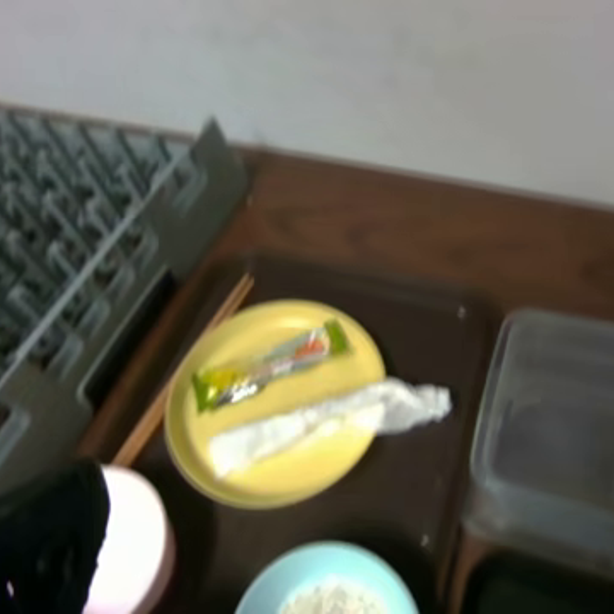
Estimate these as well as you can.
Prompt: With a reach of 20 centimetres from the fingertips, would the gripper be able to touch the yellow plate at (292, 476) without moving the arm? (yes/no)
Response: no

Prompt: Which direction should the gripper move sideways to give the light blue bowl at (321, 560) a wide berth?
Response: right

